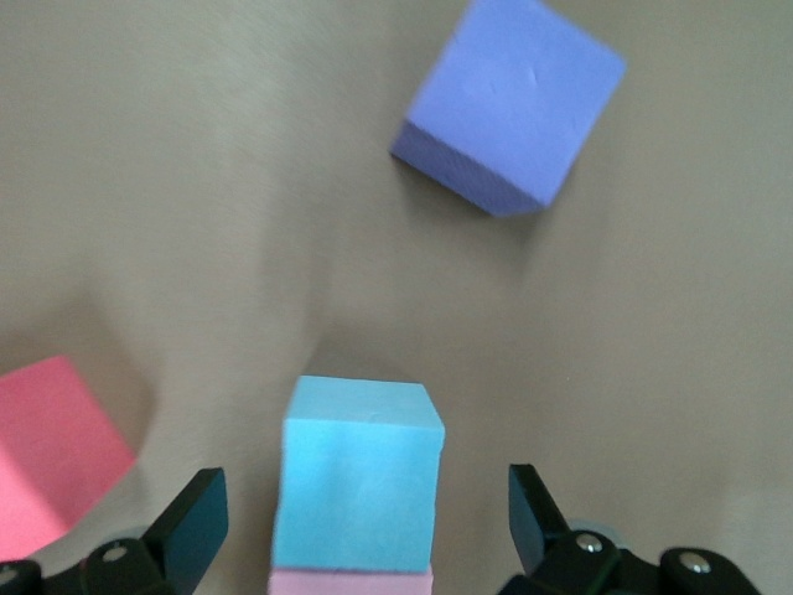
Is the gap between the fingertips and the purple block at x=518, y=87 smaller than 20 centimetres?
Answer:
yes
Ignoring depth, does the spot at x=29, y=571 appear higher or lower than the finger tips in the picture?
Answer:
lower
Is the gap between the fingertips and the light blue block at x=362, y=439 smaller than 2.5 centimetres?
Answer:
yes
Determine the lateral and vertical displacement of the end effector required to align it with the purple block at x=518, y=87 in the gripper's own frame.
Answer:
5.3 centimetres to the right; 13.3 centimetres up
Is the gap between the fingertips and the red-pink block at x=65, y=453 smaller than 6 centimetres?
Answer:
no
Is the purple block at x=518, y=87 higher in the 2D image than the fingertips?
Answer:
yes
